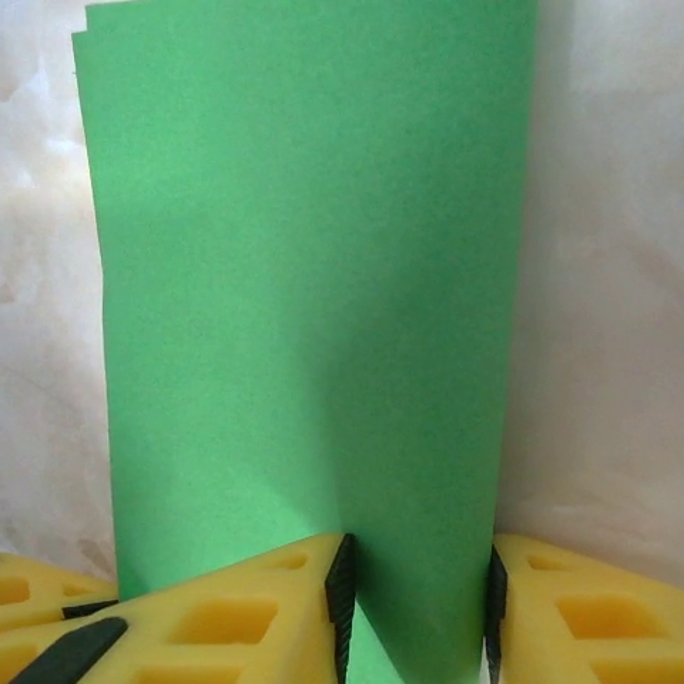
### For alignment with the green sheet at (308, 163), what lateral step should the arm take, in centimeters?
Best guess: 1.7 cm left.

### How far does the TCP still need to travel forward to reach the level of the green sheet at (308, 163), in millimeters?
21 mm from the fingertips.

